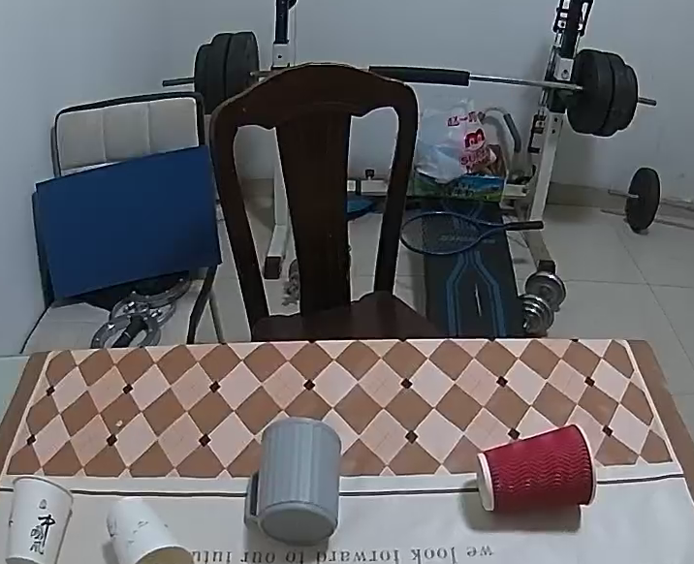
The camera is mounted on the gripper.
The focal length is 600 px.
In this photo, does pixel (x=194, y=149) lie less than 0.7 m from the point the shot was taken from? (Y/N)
N
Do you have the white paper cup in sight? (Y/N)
Y
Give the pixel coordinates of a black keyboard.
I don't see any black keyboard in this image.
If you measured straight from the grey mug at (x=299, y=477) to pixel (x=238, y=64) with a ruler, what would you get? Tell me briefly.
Best guess: 1.75 m.
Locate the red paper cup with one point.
(x=538, y=470)
